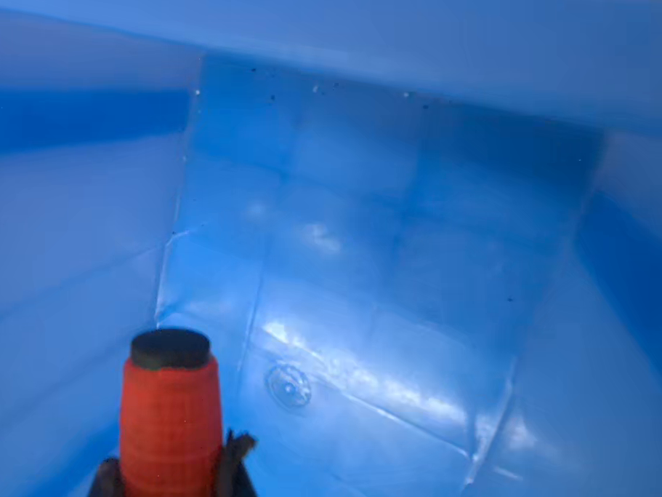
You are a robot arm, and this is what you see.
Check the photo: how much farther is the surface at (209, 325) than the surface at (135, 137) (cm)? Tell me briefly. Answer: Around 5.5 cm deeper.
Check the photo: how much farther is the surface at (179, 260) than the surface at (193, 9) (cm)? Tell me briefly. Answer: Around 13.2 cm deeper.
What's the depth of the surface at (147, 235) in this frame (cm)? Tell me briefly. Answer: Roughly 17.4 cm from the viewpoint.
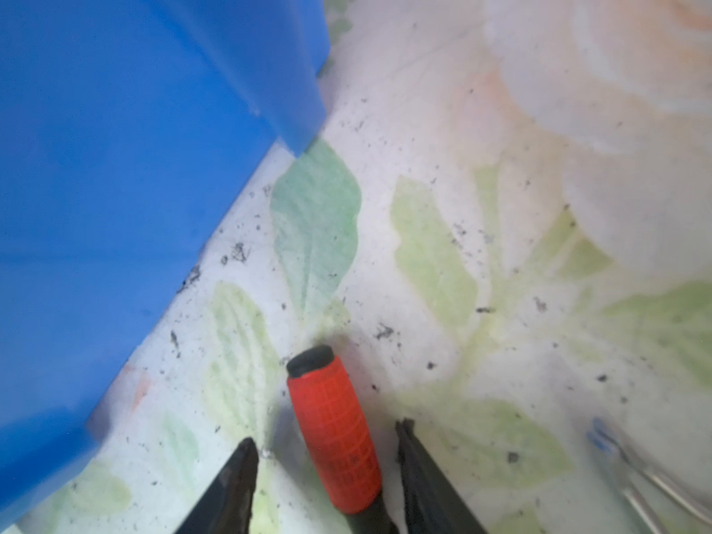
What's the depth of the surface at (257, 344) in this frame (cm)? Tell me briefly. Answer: Roughly 10.0 cm from the viewpoint.
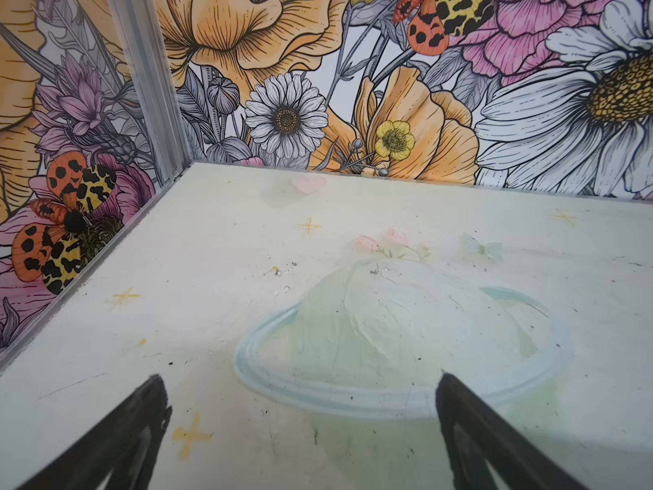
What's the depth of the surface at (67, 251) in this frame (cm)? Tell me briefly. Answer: Roughly 28.3 cm from the viewpoint.
